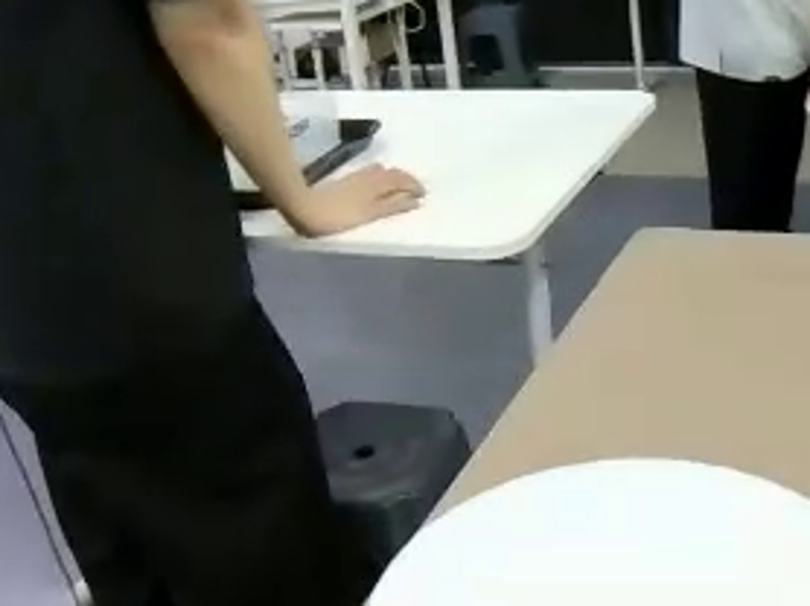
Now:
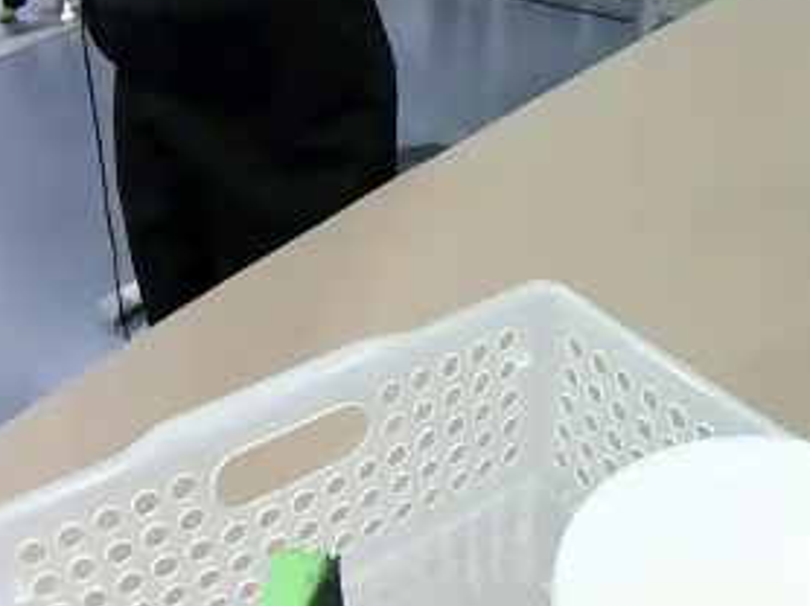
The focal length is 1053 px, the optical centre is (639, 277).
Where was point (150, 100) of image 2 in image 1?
[73, 458]
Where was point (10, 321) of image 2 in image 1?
out of view
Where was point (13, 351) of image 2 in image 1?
out of view
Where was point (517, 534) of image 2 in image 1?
out of view
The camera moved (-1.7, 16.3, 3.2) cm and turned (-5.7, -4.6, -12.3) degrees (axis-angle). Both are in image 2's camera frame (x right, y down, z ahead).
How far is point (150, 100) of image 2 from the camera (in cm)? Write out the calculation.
In image 1: (73, 458)
Lens distortion: too large to triangulate
Estimated depth ≈ 106.4 cm
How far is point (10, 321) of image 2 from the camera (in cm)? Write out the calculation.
In image 1: out of view, so can't triangulate
Estimated depth ≈ 191.8 cm
